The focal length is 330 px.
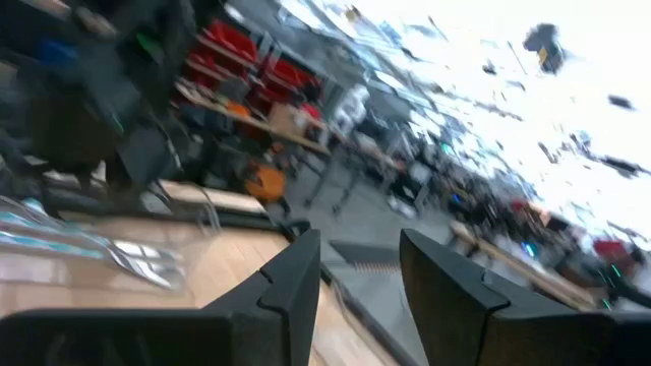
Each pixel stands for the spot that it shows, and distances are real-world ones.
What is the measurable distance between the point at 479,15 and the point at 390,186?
263.1cm

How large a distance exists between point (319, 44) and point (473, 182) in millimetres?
3139

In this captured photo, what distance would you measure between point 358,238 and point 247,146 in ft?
5.198

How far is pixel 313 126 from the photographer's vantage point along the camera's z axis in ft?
11.957

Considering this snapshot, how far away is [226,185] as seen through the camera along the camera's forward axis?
3.077 m

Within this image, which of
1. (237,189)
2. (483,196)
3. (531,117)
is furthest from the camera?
(483,196)

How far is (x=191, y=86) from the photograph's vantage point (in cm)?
341.4

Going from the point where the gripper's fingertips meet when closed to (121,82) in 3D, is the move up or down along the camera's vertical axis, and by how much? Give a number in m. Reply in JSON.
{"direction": "up", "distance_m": 0.105}

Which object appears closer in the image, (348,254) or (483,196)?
(348,254)

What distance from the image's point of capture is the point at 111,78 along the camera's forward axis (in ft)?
0.875

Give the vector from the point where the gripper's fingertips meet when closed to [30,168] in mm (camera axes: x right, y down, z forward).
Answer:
(-286, -34, 194)

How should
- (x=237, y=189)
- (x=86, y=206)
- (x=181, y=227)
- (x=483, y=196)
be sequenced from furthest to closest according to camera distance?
(x=483, y=196) > (x=237, y=189) > (x=181, y=227) > (x=86, y=206)

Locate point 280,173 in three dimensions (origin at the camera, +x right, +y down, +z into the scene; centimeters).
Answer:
(-46.9, -11.8, 331.9)

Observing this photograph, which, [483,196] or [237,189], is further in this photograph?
[483,196]

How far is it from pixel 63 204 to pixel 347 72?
5045mm

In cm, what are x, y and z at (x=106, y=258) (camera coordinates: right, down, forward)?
(-30.1, 10.1, 44.6)

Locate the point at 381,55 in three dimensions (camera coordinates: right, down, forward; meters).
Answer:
(0.851, -2.009, 5.095)

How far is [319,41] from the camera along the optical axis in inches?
197.51

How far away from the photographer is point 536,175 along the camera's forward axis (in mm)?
4495

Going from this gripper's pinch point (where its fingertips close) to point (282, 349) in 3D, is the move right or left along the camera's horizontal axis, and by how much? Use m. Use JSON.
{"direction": "left", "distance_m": 0.018}

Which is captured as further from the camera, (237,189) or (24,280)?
(237,189)

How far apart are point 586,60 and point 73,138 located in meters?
4.892

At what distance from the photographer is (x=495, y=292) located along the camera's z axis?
64 mm

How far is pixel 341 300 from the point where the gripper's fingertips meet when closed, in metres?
0.580

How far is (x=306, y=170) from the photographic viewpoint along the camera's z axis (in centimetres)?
435.8

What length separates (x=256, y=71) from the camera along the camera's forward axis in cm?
423.1

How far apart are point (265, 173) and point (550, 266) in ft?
8.516
